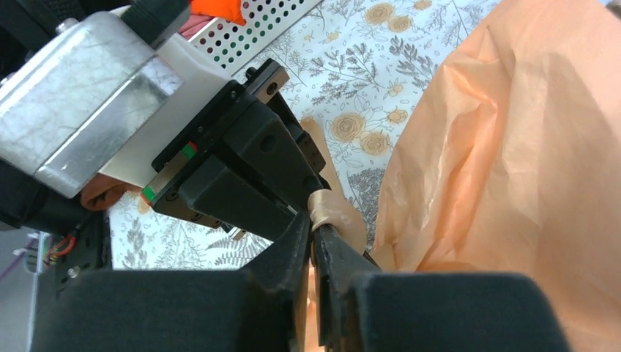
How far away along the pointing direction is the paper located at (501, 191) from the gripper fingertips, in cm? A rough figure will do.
That'd be 3 centimeters.

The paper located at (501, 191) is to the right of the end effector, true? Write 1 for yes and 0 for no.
1

